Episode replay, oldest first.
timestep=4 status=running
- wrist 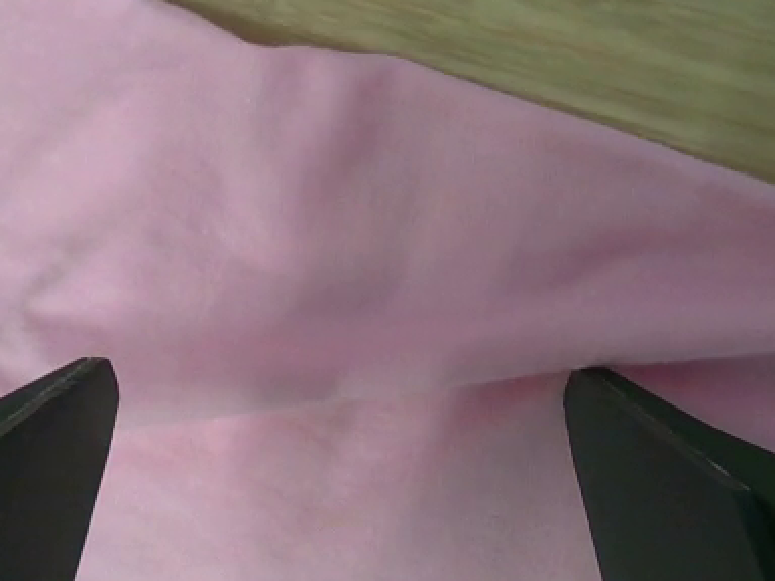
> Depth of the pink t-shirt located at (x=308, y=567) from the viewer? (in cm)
17.8 cm.
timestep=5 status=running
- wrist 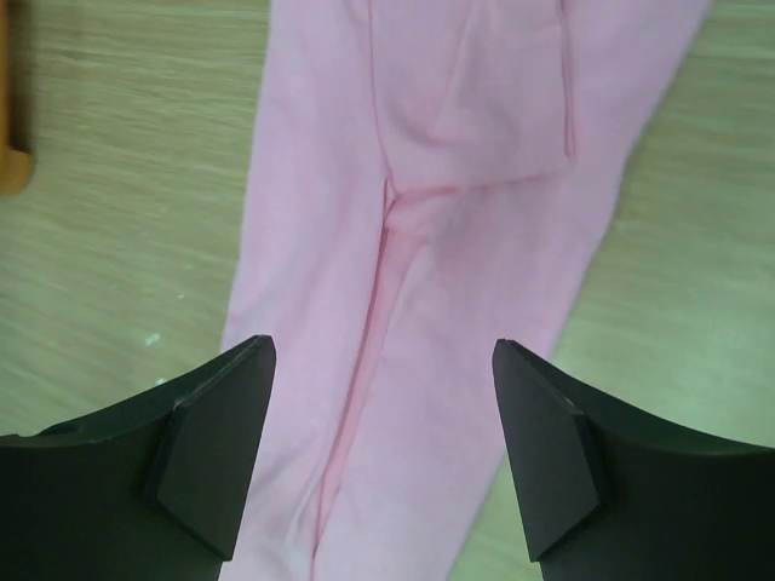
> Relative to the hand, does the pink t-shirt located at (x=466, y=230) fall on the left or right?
Right.
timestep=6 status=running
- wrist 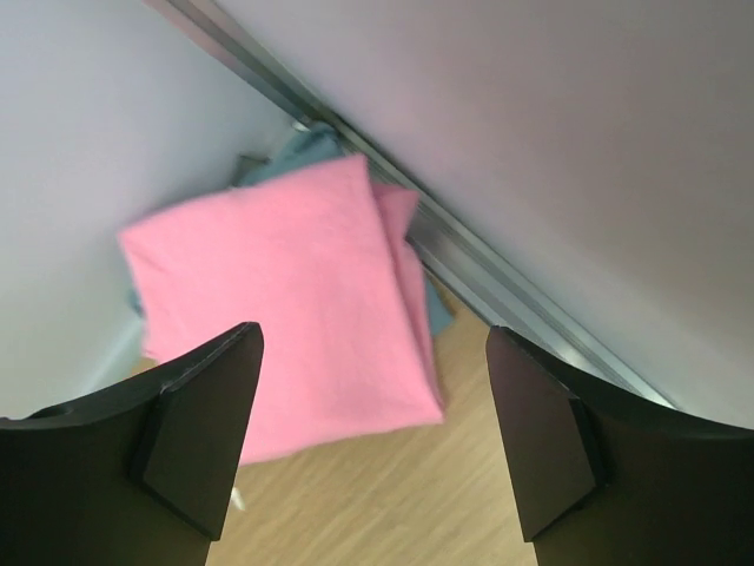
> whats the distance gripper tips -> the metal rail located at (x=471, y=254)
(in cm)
26.0 cm.
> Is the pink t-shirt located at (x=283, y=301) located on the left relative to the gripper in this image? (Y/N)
Y.
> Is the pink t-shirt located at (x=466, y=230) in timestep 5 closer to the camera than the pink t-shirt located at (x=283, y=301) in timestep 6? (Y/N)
Y.
